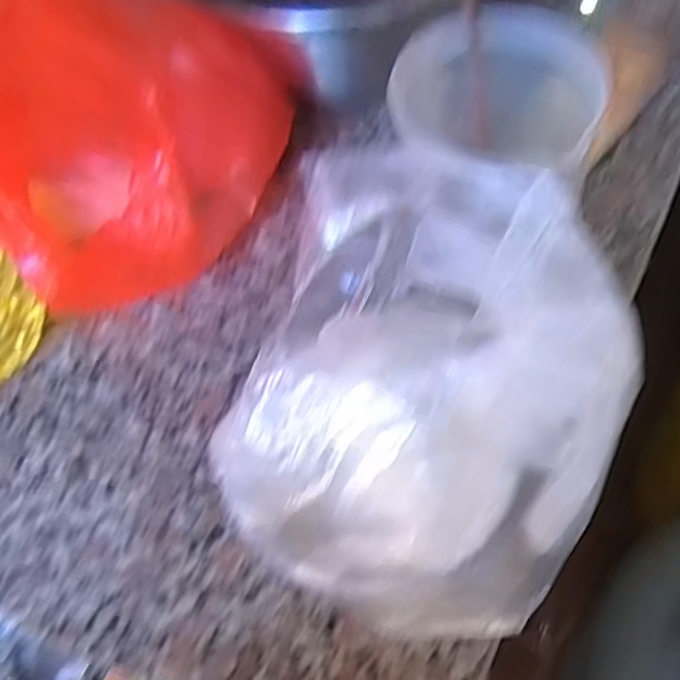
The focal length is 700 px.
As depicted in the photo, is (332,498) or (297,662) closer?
(332,498)

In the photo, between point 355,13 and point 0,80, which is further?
point 355,13

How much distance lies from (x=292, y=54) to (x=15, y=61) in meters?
0.241

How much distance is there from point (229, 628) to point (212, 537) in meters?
0.055

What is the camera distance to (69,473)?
46.6 cm

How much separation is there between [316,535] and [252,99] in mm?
343

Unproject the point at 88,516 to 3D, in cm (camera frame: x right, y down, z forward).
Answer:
(-14.9, 11.0, 44.5)

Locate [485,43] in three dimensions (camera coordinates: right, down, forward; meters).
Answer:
(0.082, -0.158, 0.391)

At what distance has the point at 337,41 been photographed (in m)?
0.570

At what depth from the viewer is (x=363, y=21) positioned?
1.756 feet

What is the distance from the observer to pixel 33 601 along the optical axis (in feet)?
1.383

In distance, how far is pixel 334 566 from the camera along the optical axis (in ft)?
1.107

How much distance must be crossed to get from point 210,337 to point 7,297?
0.122 m

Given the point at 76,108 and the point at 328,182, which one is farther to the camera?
the point at 76,108

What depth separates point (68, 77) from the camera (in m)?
0.398

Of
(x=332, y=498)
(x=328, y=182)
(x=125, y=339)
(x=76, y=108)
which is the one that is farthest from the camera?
(x=125, y=339)

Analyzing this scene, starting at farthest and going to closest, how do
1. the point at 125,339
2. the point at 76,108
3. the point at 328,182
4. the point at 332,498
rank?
the point at 125,339 → the point at 76,108 → the point at 328,182 → the point at 332,498

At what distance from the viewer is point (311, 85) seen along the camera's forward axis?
0.580 metres

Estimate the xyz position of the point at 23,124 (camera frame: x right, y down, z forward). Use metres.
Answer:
(-0.150, -0.102, 0.388)

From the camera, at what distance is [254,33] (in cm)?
54.0

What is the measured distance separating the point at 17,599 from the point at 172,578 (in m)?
0.089

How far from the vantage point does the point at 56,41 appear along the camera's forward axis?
0.389 metres

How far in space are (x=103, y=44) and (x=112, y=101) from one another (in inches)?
1.09
